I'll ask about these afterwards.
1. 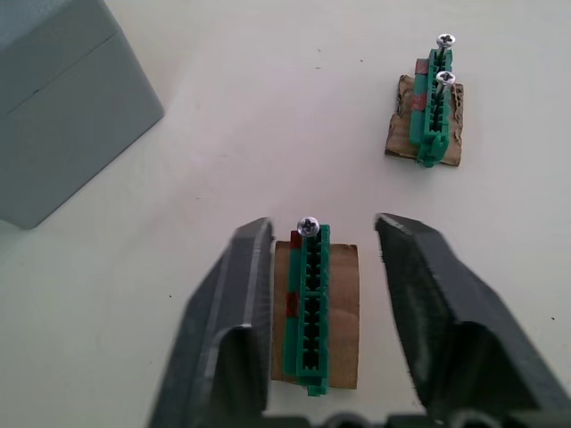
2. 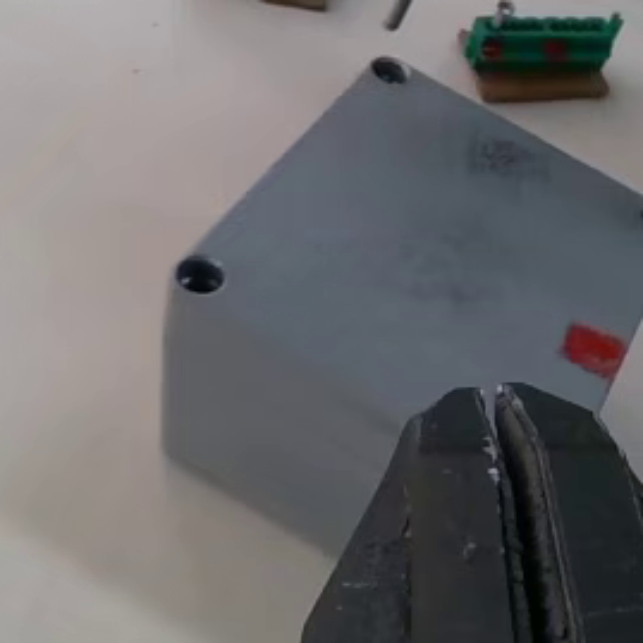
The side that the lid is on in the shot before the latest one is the left.
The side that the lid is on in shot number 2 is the right.
